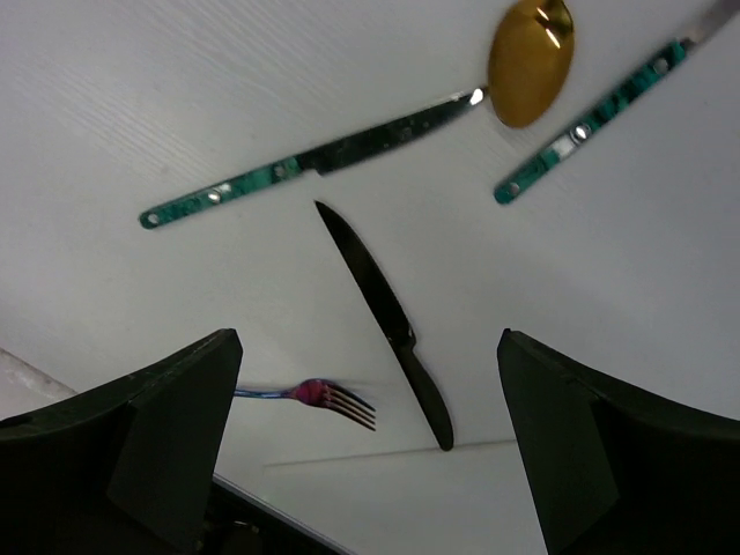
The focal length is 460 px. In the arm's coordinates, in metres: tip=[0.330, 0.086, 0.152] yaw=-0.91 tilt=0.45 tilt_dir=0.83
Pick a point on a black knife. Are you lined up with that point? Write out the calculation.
Black knife: at (386, 324)
Going straight down, the gripper lands at: (388, 215)
Offset right in the image ≈ -0.001 m
Offset up in the image ≈ -0.078 m
Image right, in the arm's axes = (cos(yaw), sin(yaw)) = (cos(-0.91), sin(-0.91)) = (0.614, -0.790)
Image up, in the arm's axes = (-sin(yaw), cos(yaw)) = (0.790, 0.614)
Move = offset right × image right + offset up × image up = -0.001 × (0.614, -0.790) + (-0.078) × (0.790, 0.614) = (-0.062, -0.047) m
Goal = tip + move = (0.330, 0.086) + (-0.062, -0.047) = (0.268, 0.039) m
Length of the move = √((-0.062)² + (-0.047)²) = 0.078 m
Lined up (within 0.02 m)? 0.078 ≥ 0.02, so no
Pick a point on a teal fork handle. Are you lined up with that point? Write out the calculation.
Teal fork handle: at (596, 116)
Going straight down, the gripper lands at: (388, 215)
Offset right in the image ≈ 0.111 m
Offset up in the image ≈ 0.059 m
Image right, in the arm's axes = (cos(yaw), sin(yaw)) = (cos(-0.91), sin(-0.91)) = (0.614, -0.790)
Image up, in the arm's axes = (-sin(yaw), cos(yaw)) = (0.790, 0.614)
Move = offset right × image right + offset up × image up = 0.111 × (0.614, -0.790) + 0.059 × (0.790, 0.614) = (0.115, -0.051) m
Goal = tip + move = (0.330, 0.086) + (0.115, -0.051) = (0.445, 0.035) m
Length of the move = √(0.115² + (-0.051)²) = 0.126 m
Lined up (within 0.02 m)? 0.126 ≥ 0.02, so no
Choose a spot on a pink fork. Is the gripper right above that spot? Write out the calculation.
Pink fork: at (330, 399)
Going straight down, the gripper lands at: (388, 215)
Offset right in the image ≈ -0.043 m
Offset up in the image ≈ -0.144 m
Image right, in the arm's axes = (cos(yaw), sin(yaw)) = (cos(-0.91), sin(-0.91)) = (0.614, -0.790)
Image up, in the arm's axes = (-sin(yaw), cos(yaw)) = (0.790, 0.614)
Move = offset right × image right + offset up × image up = -0.043 × (0.614, -0.790) + (-0.144) × (0.790, 0.614) = (-0.140, -0.054) m
Goal = tip + move = (0.330, 0.086) + (-0.140, -0.054) = (0.190, 0.032) m
Length of the move = √((-0.140)² + (-0.054)²) = 0.150 m
Lined up (within 0.02 m)? 0.150 ≥ 0.02, so no
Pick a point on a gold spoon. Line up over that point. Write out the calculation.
Gold spoon: at (530, 58)
Going straight down, the gripper lands at: (388, 215)
Offset right in the image ≈ 0.069 m
Offset up in the image ≈ 0.087 m
Image right, in the arm's axes = (cos(yaw), sin(yaw)) = (cos(-0.91), sin(-0.91)) = (0.614, -0.790)
Image up, in the arm's axes = (-sin(yaw), cos(yaw)) = (0.790, 0.614)
Move = offset right × image right + offset up × image up = 0.069 × (0.614, -0.790) + 0.087 × (0.790, 0.614) = (0.111, -0.001) m
Goal = tip + move = (0.330, 0.086) + (0.111, -0.001) = (0.441, 0.085) m
Length of the move = √(0.111² + (-0.001)²) = 0.111 m
Lined up to begin with (within 0.02 m)? 0.111 ≥ 0.02, so no
